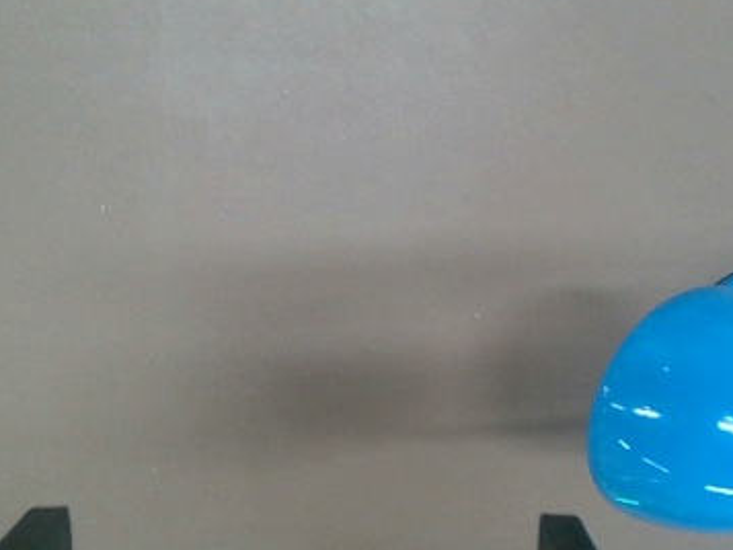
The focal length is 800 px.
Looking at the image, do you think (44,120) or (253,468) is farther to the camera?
(253,468)

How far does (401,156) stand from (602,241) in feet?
0.499

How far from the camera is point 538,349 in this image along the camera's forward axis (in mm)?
567

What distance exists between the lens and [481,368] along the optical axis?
0.569 metres

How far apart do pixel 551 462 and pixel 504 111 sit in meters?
0.255

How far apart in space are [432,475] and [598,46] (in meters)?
0.323

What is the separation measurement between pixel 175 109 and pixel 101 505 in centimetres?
29.1

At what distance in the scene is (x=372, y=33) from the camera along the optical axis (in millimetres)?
522

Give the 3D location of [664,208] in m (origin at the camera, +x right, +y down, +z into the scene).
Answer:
(0.206, -0.047, 0.549)

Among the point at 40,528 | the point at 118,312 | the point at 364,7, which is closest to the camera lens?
the point at 40,528

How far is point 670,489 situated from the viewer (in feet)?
1.107

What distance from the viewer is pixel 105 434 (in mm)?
572

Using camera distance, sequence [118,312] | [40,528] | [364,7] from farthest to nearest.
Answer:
[118,312] > [364,7] > [40,528]

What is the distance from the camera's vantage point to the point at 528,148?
1.769 ft

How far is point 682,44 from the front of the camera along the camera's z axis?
0.527 metres

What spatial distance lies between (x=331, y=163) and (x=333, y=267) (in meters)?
0.072

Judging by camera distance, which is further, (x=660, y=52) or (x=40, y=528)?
(x=660, y=52)

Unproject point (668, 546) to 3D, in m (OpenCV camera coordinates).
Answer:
(0.225, 0.202, 0.598)

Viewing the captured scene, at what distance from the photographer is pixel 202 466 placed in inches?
22.75

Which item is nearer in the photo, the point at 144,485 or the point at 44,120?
the point at 44,120

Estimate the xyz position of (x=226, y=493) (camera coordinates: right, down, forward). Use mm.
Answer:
(-101, 158, 582)

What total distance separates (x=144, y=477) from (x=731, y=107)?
487mm

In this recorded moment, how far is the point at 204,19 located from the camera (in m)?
0.518
